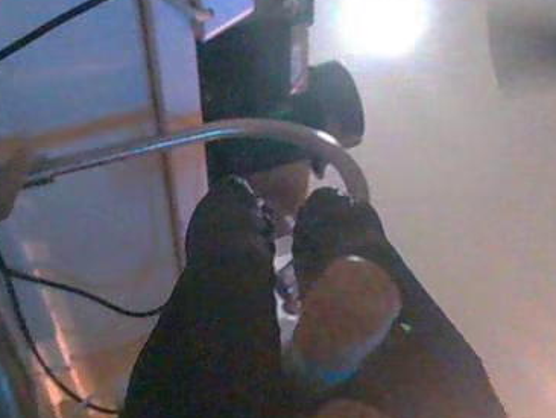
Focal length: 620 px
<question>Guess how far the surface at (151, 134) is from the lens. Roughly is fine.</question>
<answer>Roughly 54 centimetres.</answer>
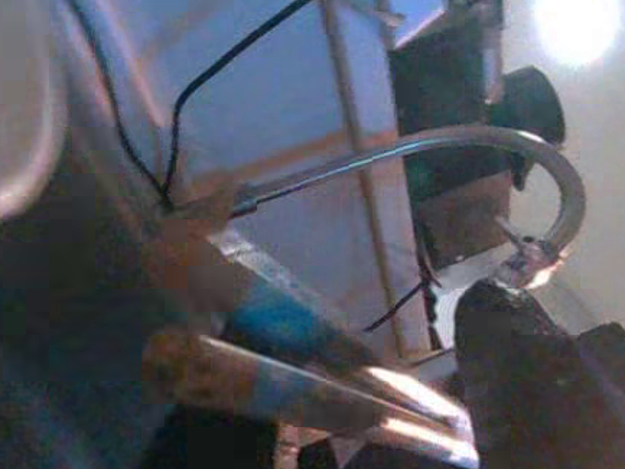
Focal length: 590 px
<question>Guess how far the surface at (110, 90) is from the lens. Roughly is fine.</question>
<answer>Roughly 41 centimetres.</answer>
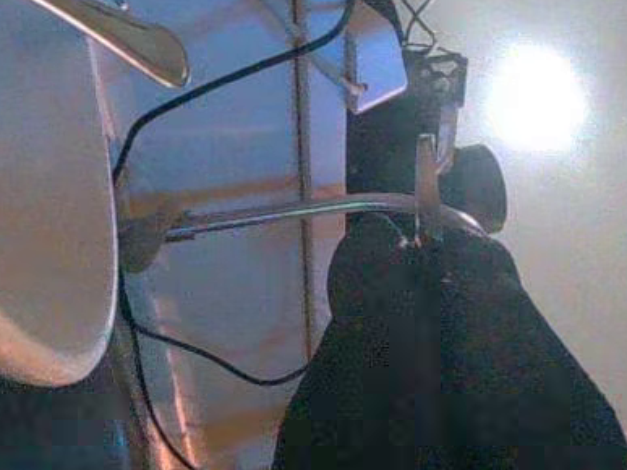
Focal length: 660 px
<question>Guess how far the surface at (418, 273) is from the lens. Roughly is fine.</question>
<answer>Roughly 8 centimetres.</answer>
